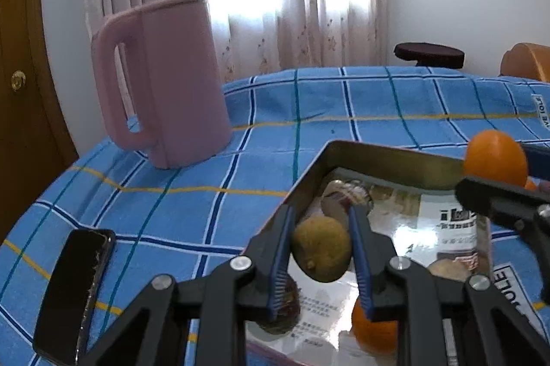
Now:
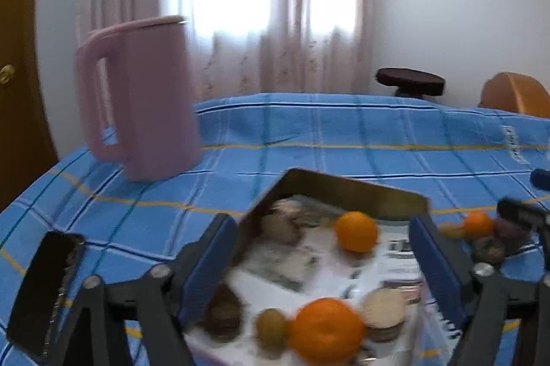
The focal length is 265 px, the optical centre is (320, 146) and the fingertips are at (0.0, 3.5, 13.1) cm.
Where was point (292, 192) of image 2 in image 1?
[335, 166]
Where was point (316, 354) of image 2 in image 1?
[377, 339]
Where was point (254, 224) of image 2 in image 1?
[300, 203]
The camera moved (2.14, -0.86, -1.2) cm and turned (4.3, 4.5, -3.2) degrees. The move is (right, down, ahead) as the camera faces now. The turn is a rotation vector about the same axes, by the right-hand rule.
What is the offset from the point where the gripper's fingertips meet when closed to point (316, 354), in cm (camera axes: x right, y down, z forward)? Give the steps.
Match in image 1: (377, 339)
Lens distortion: too large to triangulate
Depth by eye: about 11.7 cm
Right of the camera: about -0.2 cm
Down from the camera: about 11.9 cm
Offset = (right, down, depth) - fingertips = (-0.2, 11.9, 11.7) - (0.0, 3.5, 13.1) = (-0.2, 8.4, -1.4) cm
If I closed now, would that point be between the fingertips? no
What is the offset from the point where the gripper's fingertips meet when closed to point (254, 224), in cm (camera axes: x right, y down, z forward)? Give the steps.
Match in image 1: (300, 203)
Lens distortion: too large to triangulate
Depth by eye: about 22.1 cm
Right of the camera: about -5.8 cm
Down from the camera: about 6.9 cm
Offset = (right, down, depth) - fingertips = (-5.8, 6.9, 22.1) - (0.0, 3.5, 13.1) = (-5.8, 3.4, 9.0) cm
If I closed now, would that point be between the fingertips? no
